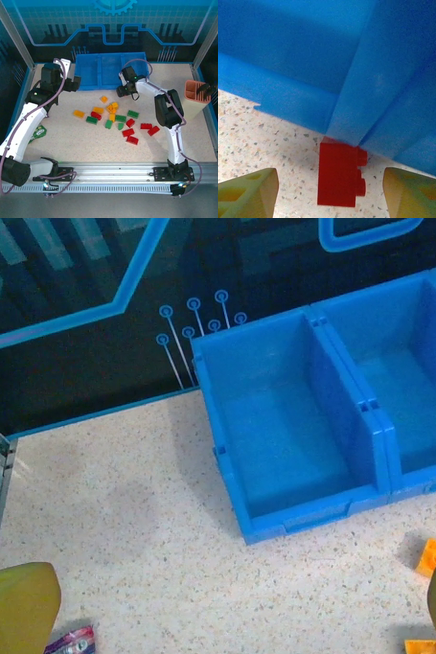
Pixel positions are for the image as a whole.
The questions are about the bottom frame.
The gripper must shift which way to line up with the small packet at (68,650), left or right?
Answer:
Should be left.
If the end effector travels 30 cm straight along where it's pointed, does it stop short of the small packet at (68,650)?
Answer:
no
